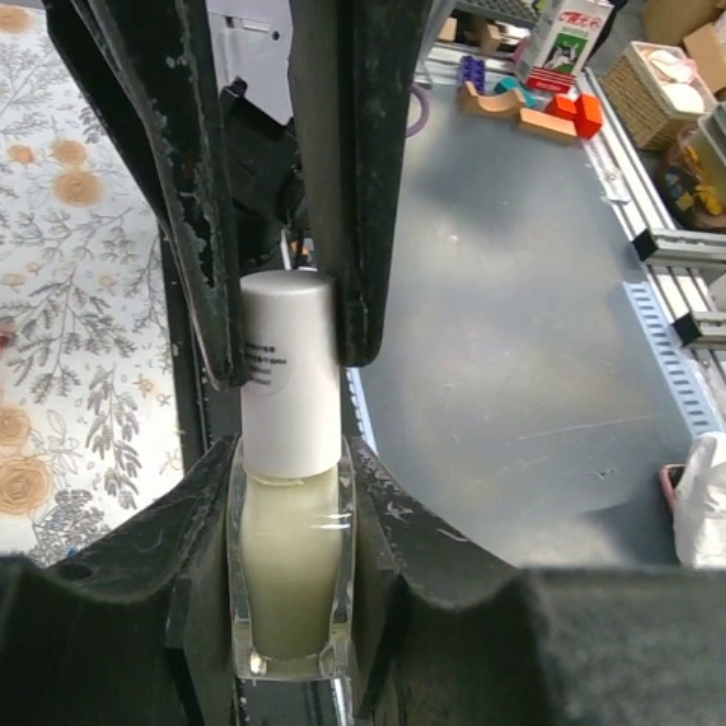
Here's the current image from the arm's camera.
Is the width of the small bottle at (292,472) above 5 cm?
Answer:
No
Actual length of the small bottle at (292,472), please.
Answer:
The actual length of the small bottle at (292,472) is close to 6.7 cm.
